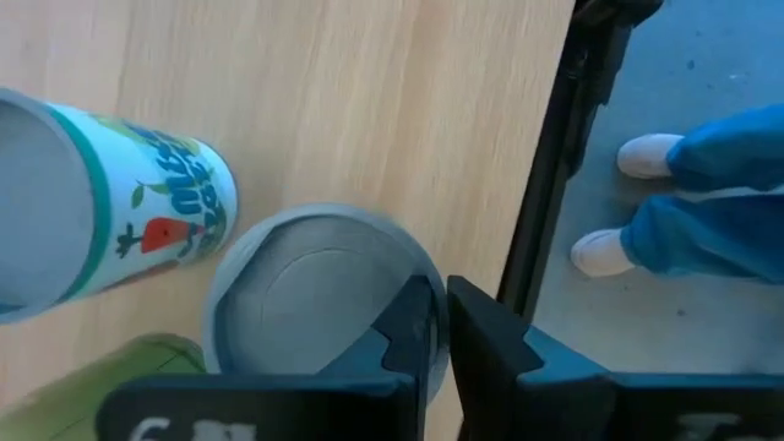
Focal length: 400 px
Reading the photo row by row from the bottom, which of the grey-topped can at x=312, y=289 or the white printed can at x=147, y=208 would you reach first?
The grey-topped can

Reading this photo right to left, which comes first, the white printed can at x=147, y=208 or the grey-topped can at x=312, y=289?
The grey-topped can

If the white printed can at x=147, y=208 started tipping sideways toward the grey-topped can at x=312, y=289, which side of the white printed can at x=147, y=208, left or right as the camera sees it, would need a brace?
Right

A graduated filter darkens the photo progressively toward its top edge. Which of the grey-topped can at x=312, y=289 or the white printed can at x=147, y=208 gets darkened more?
The white printed can

